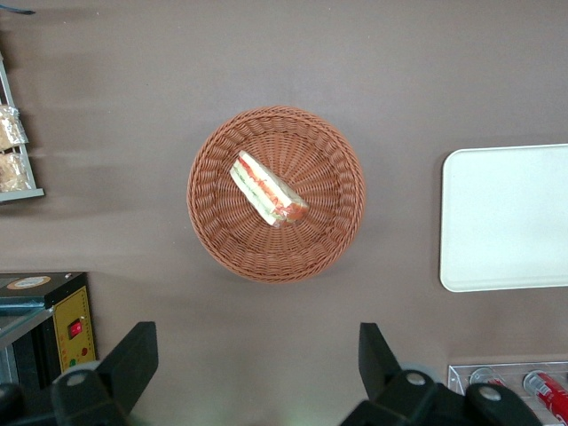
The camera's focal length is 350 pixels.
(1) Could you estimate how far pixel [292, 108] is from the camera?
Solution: approximately 54.2 centimeters
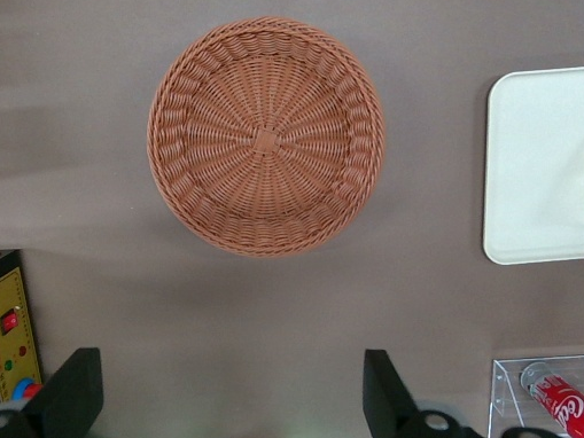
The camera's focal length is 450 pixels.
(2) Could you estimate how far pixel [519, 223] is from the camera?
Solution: approximately 64.7 centimeters
